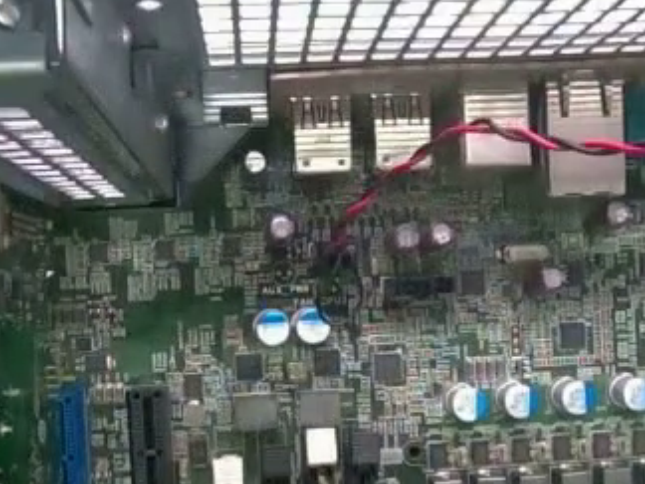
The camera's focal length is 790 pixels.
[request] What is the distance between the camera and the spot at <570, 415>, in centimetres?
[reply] I'd estimate 19.3 centimetres.
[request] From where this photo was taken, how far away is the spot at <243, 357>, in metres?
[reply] I'd estimate 0.187 metres.
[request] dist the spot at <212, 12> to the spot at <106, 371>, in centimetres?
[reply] Around 9.5 centimetres, point to point.
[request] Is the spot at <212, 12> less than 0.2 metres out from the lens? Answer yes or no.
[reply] yes
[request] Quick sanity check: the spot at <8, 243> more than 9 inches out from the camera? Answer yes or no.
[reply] no
